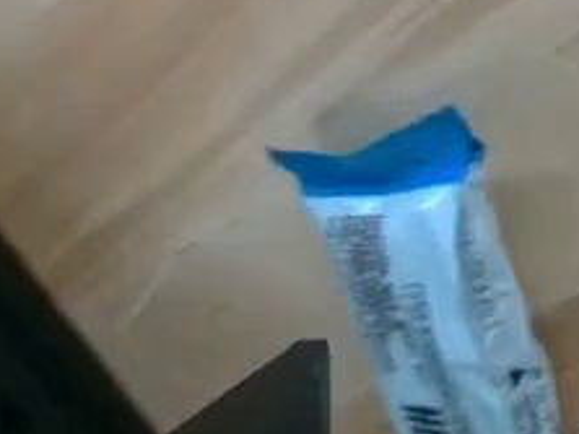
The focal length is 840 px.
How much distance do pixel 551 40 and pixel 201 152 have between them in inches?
2.57

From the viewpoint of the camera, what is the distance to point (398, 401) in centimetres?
14.1

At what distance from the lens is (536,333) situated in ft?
0.452

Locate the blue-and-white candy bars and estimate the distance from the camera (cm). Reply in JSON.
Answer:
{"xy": [453, 396], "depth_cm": 13.2}

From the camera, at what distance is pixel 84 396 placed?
182 mm

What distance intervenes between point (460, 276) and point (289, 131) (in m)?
0.040

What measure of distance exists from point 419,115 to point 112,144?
6.1 cm

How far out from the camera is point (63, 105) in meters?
0.163

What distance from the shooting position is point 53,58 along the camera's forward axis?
15.9 cm

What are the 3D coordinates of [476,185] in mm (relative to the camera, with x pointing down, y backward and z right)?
(-4, -119, 27)

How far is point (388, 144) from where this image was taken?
0.129 metres

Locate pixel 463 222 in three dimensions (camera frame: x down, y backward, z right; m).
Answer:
(0.001, -0.119, 0.025)

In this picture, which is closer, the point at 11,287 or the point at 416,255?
the point at 416,255

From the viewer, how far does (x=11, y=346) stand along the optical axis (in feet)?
0.582

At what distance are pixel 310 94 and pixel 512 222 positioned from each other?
0.039m

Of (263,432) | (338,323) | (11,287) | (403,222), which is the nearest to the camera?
(263,432)

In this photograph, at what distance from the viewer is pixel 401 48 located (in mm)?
128
